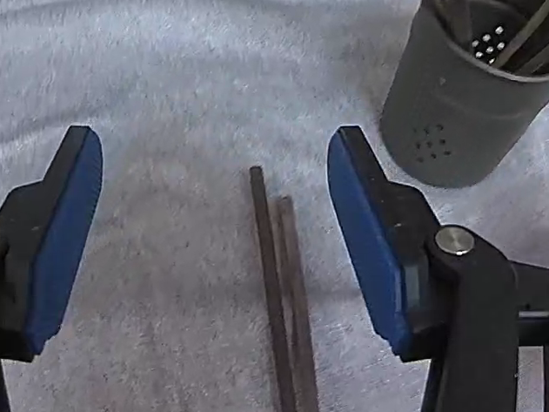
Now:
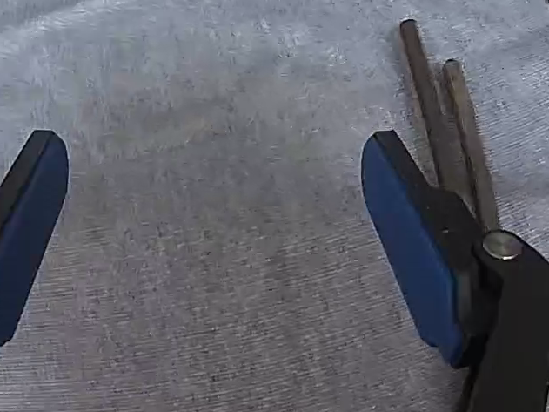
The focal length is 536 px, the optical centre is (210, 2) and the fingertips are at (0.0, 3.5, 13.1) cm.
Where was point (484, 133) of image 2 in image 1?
[308, 252]
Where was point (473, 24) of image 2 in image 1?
[314, 165]
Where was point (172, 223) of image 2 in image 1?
[79, 305]
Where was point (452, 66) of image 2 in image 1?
[286, 202]
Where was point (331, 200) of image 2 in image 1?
[188, 295]
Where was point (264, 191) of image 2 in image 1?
[141, 286]
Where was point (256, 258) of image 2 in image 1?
[134, 331]
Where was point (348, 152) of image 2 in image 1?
[204, 261]
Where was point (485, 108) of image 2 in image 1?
[314, 231]
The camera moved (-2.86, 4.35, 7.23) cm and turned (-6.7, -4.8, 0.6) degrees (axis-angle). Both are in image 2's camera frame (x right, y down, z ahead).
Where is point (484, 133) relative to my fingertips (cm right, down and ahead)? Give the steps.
Same point in image 1: (308, 252)
Lens distortion: too large to triangulate
Depth ~ 16.8 cm
Right of the camera ~ 9.7 cm
Down from the camera ~ 4.6 cm
From the fingertips = (right, down, depth) - fingertips = (9.7, 4.6, 16.8) - (0.0, 3.5, 13.1) = (9.7, 1.1, 3.7) cm
Would the fingertips close on that exact spot? no
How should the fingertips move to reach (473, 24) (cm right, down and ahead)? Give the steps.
Same point in image 1: (314, 165)
Lens distortion: too large to triangulate
Depth ~ 19.7 cm
Right of the camera ~ 10.6 cm
Down from the camera ~ 0.9 cm
From the fingertips = (right, down, depth) - fingertips = (10.6, 0.9, 19.7) - (0.0, 3.5, 13.1) = (10.6, -2.6, 6.6) cm
Would the fingertips close on that exact spot? no
